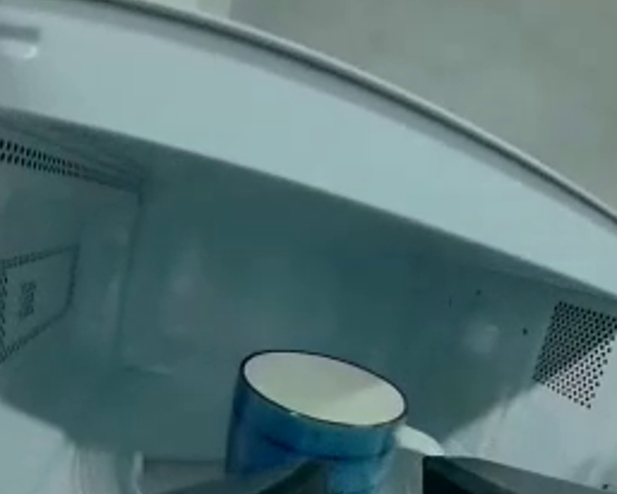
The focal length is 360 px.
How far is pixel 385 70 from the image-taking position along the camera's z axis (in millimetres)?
4025

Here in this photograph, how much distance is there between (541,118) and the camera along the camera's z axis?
3.810 m

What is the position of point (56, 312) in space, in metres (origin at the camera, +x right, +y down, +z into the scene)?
(-0.179, 0.042, 0.235)

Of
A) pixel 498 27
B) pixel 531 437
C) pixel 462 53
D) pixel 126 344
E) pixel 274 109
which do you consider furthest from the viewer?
pixel 462 53

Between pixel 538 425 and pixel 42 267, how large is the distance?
323 millimetres

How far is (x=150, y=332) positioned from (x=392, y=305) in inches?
9.68

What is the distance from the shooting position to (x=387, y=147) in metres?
0.097

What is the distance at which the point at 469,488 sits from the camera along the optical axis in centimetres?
6.5

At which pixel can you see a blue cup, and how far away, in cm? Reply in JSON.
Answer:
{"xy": [313, 440], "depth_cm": 12.4}

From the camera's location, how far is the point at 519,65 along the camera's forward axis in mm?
3136

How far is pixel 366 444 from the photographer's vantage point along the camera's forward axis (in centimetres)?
12.5

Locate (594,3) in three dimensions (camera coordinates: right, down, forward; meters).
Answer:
(2.123, -2.023, 2.074)

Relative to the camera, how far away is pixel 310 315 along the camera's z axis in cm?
36.5

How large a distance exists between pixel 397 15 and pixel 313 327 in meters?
3.644

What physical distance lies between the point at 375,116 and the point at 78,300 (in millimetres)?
273

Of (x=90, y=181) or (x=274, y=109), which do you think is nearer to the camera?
(x=274, y=109)

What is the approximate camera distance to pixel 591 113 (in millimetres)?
3302

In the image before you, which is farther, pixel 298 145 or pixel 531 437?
pixel 531 437
